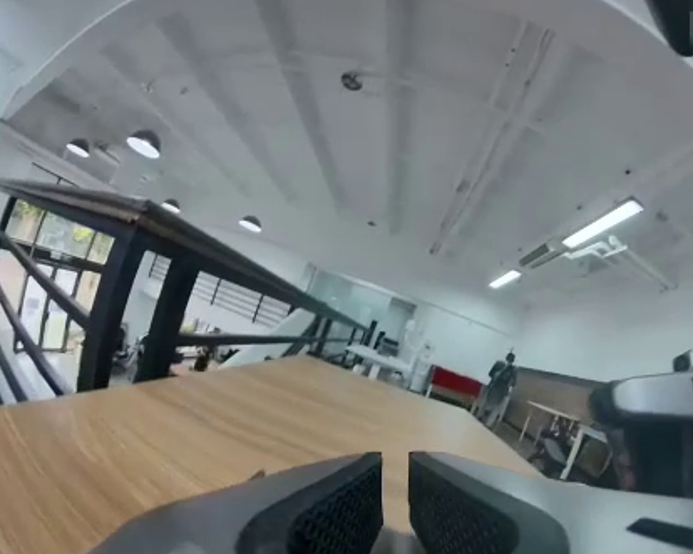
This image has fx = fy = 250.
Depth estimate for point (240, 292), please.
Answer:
Approximately 6788 millimeters.
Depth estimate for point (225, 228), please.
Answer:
Approximately 6908 millimeters.
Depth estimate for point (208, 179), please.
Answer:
Approximately 6978 millimeters.
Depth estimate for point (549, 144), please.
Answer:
Approximately 2192 millimeters.
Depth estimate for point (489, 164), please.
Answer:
Approximately 2865 millimeters.
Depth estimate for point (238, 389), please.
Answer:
Approximately 464 millimeters.
